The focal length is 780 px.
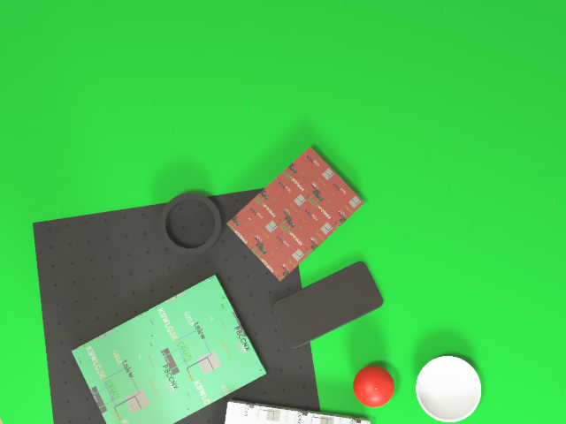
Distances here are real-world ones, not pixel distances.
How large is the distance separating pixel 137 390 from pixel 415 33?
2.297ft

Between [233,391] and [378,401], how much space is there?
0.217 m

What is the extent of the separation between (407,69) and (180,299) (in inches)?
19.79

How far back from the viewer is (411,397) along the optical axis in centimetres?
116.3

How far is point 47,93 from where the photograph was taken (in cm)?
124.1

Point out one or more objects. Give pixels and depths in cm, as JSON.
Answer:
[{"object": "phone", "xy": [327, 305], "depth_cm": 117.5}, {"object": "book", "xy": [295, 214], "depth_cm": 118.2}, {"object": "bowl", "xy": [448, 389], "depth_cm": 115.9}]

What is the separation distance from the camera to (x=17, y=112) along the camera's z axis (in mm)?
1238

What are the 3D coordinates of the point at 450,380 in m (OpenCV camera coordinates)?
(0.250, 0.251, 1.161)

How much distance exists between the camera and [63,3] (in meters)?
1.260

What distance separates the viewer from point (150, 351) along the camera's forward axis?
1164 millimetres

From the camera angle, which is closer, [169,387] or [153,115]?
[169,387]

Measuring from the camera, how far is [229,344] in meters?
1.162

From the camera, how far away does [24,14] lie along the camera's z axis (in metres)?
1.260

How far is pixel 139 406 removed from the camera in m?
1.153

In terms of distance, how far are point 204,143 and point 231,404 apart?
0.400 meters

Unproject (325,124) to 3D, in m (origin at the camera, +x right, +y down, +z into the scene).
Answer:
(0.066, -0.138, 1.222)
